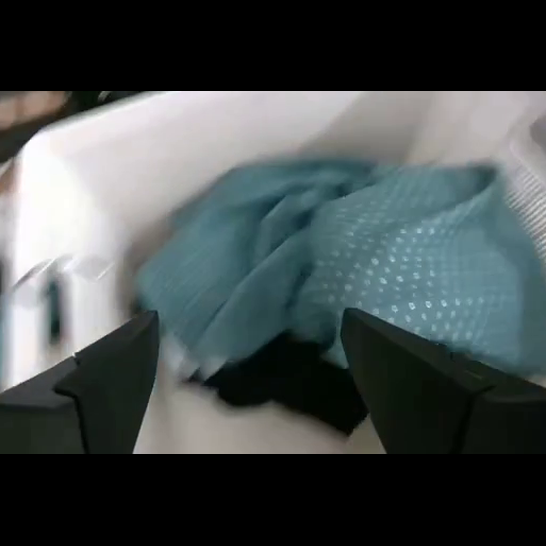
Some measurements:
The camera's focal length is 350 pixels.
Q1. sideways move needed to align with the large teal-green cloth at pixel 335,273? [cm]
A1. Right: 6.8 centimetres

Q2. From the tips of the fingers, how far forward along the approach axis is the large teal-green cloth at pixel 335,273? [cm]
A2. About 12.7 centimetres

